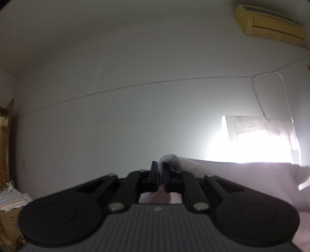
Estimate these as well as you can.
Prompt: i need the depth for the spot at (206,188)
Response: 8.6 centimetres

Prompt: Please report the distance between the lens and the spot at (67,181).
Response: 63.1 centimetres

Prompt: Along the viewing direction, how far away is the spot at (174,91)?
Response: 63.0 centimetres

